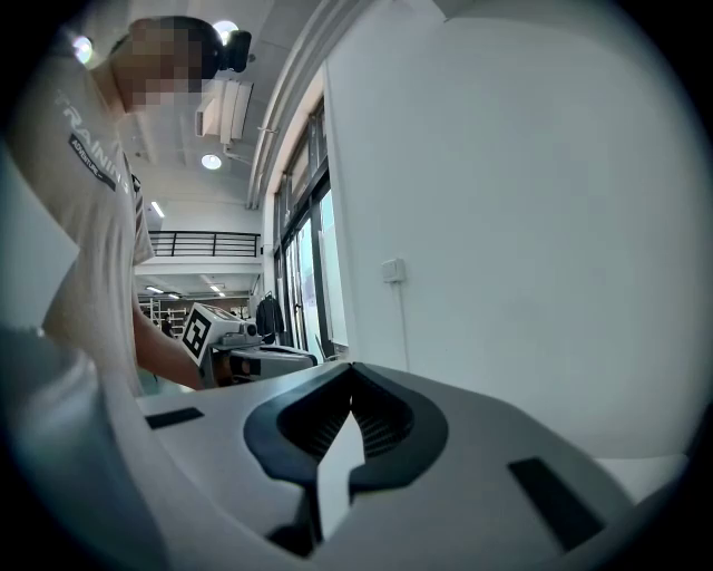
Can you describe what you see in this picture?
A person with a blurred face, wearing a printed T-shirt and a head-mounted device, stands beside a white wall in a large room with tall windows, with a grey and black gripper in the foreground.
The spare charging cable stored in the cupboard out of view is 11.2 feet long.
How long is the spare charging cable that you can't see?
The spare charging cable is 11.2 feet long.
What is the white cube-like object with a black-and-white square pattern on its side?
It is a marker block attached to a hand-held device, with a fiducial-style pattern printed on it.
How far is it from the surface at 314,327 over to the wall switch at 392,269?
1.72 metres
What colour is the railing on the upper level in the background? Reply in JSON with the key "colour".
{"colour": "black"}
